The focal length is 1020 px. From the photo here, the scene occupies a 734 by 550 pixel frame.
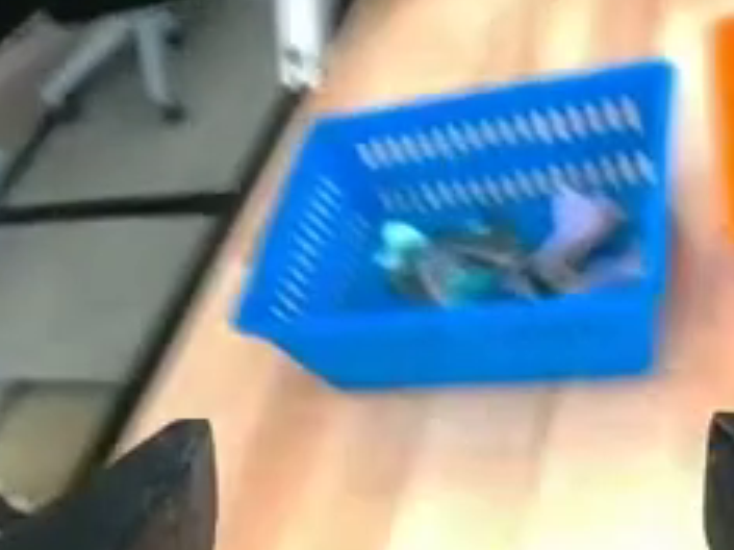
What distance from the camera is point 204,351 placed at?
0.455 m

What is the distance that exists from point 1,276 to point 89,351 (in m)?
0.397

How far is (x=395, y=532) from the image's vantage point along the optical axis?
1.143 feet

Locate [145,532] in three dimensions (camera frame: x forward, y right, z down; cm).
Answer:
(8.2, -1.8, 2.1)

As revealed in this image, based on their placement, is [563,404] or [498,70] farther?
[498,70]

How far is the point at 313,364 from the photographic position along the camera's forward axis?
37.8cm

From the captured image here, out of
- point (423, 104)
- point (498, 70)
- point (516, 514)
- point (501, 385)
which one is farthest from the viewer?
point (498, 70)

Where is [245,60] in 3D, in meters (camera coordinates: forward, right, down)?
(2.167, -0.257, -0.452)

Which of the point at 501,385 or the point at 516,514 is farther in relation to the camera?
the point at 501,385

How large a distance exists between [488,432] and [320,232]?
0.112 metres

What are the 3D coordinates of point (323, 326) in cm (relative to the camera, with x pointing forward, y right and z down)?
(34.8, -1.5, 1.8)

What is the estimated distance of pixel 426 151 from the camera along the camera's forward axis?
419 millimetres

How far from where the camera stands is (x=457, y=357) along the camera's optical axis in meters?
0.353

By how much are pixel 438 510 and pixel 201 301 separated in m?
0.180

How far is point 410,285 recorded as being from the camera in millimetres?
394

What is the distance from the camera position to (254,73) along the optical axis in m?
2.111

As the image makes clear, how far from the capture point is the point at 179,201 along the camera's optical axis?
1.902 m

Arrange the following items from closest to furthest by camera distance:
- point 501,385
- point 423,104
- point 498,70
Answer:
point 501,385 < point 423,104 < point 498,70

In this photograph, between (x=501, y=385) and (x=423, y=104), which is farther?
(x=423, y=104)

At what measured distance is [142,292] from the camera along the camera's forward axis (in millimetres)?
1763

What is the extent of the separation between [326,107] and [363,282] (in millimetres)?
150

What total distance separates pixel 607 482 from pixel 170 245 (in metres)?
1.563

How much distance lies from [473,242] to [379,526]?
0.354 ft
